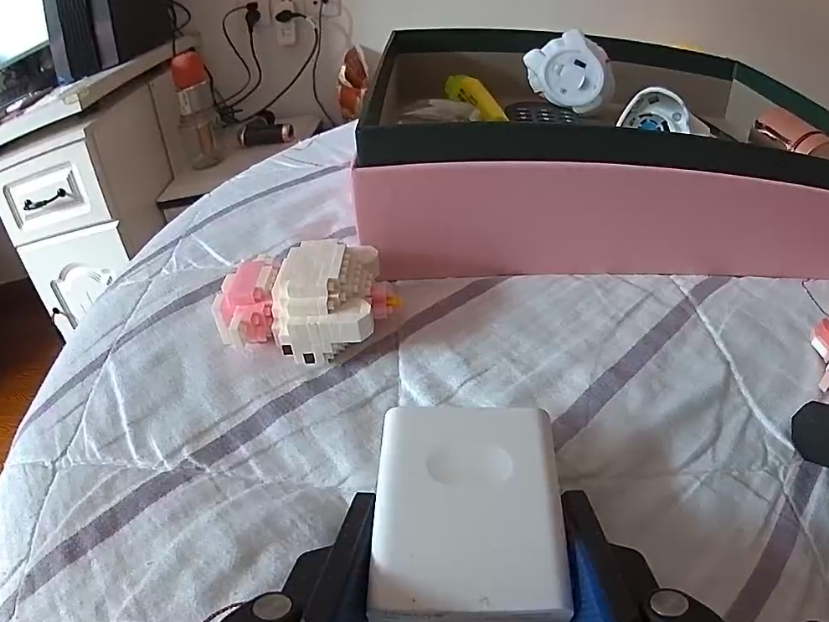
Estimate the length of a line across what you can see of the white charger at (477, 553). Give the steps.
Physical size ≈ 3.7 cm
Edges: (372, 551), (566, 555)
Size in the image = √((566 − 372)² + (555 − 551)²) = 194 px
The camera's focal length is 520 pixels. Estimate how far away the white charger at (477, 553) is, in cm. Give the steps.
Depth = focal length × physical size / size in the image = 520 × 3.7 / 194 = 9.9 cm
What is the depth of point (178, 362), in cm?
15.0
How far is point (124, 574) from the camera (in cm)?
10.0
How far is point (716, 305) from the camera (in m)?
0.18
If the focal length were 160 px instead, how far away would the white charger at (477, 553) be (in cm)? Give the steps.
Depth = focal length × physical size / size in the image = 160 × 3.7 / 194 = 3.1 cm
